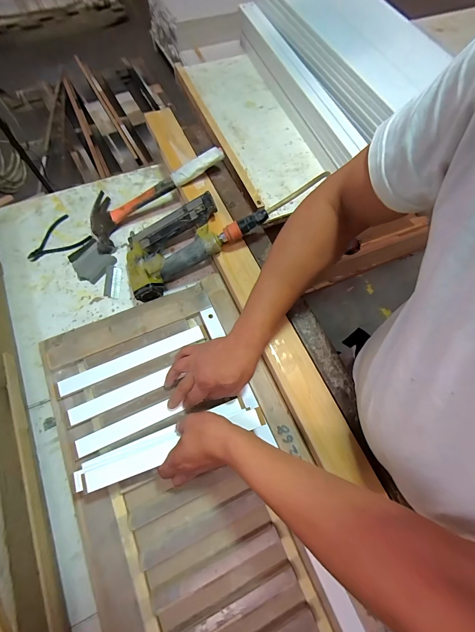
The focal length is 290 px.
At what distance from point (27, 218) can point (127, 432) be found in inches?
18.81

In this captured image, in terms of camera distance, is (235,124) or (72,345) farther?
(235,124)

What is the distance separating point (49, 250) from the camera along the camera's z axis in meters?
0.57

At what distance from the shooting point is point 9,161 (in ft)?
2.71

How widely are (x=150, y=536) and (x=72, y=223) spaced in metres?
0.56

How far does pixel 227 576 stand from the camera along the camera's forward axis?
37.0 cm

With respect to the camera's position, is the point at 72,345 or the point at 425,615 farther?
the point at 72,345

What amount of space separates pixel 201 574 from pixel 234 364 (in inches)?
10.49

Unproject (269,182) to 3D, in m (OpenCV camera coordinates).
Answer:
(0.073, -0.306, 0.671)

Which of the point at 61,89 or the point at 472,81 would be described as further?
the point at 61,89

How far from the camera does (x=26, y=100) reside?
1.70m

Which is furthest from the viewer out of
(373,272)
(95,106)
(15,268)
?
(95,106)

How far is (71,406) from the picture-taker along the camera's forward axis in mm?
440

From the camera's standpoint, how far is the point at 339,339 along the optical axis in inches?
51.25

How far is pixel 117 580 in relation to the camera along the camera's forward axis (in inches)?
14.65

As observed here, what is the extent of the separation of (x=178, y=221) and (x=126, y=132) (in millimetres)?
1453

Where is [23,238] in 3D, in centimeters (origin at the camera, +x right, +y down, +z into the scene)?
(-41.8, -15.2, 57.3)

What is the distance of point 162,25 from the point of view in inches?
66.25

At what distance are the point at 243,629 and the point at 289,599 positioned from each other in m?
0.06

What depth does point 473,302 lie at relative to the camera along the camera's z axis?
0.674 ft

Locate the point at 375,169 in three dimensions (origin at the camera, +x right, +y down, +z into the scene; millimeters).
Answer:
(133, -142, 283)

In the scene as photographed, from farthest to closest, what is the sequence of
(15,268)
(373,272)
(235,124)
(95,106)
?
1. (95,106)
2. (373,272)
3. (235,124)
4. (15,268)

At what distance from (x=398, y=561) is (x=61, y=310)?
56.1 centimetres
